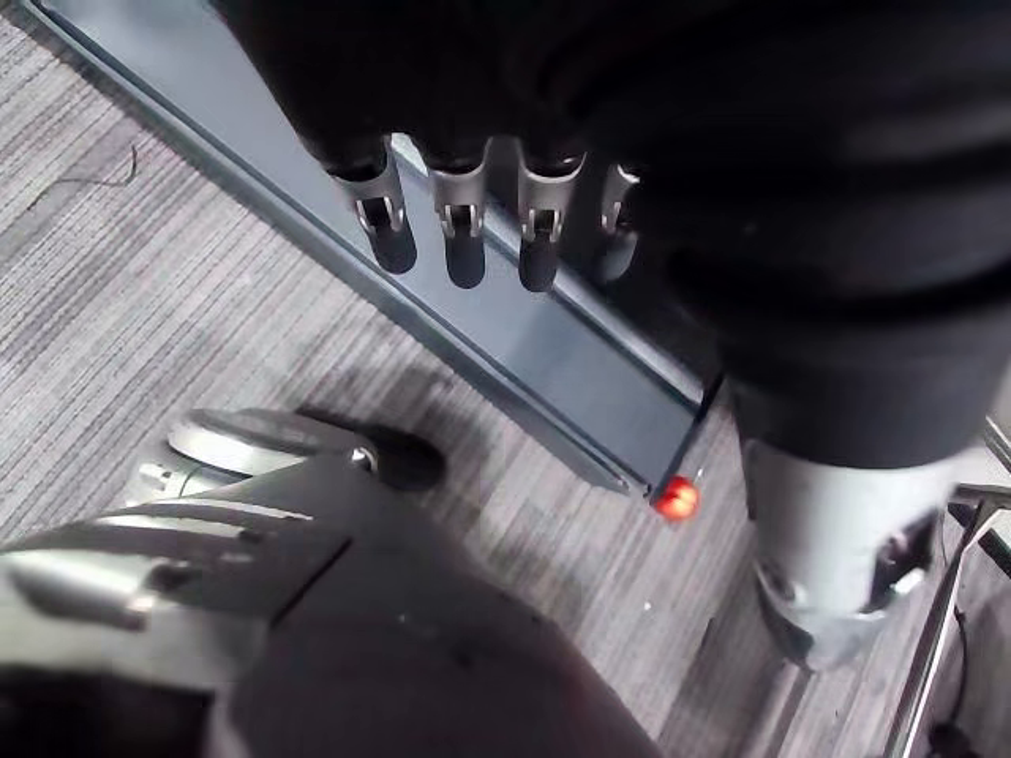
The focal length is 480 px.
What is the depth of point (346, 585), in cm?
13.6
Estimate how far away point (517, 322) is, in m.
0.488
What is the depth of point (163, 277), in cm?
52.2
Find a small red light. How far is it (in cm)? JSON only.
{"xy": [680, 501], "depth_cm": 61.3}
